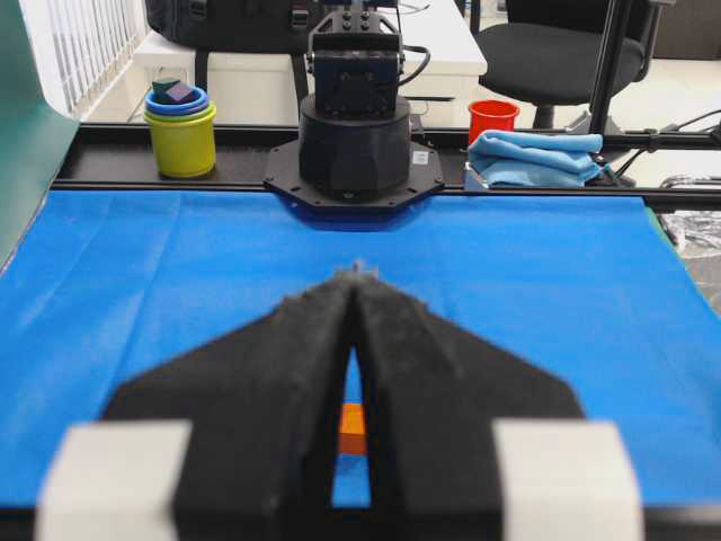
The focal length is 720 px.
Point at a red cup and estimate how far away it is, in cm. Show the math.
Pixel: (492, 116)
Edges: (470, 121), (515, 121)
Span in pixels = 515 − 470 = 45 px
Actual span ≈ 5.3 cm
Distance = focal length × actual span ÷ span in pixels = 720 × 5.3 ÷ 45 = 84.8 cm
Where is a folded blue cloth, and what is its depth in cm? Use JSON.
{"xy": [535, 158], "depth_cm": 78.4}
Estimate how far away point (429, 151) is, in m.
0.83
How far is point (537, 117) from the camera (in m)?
1.88
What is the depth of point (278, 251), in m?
0.66
